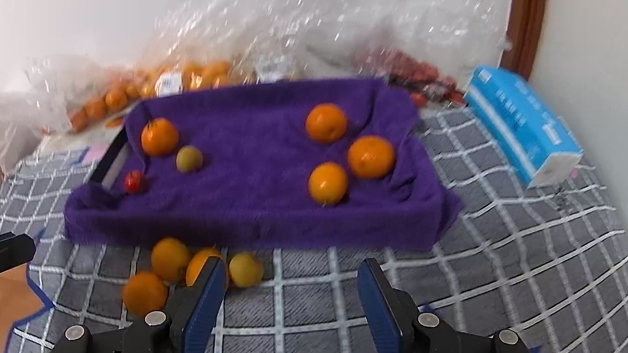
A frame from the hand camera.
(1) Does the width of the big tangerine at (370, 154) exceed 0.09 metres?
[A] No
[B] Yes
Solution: [A]
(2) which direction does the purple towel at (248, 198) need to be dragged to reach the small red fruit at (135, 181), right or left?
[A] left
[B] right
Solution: [A]
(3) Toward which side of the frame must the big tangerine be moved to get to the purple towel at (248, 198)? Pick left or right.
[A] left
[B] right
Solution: [A]
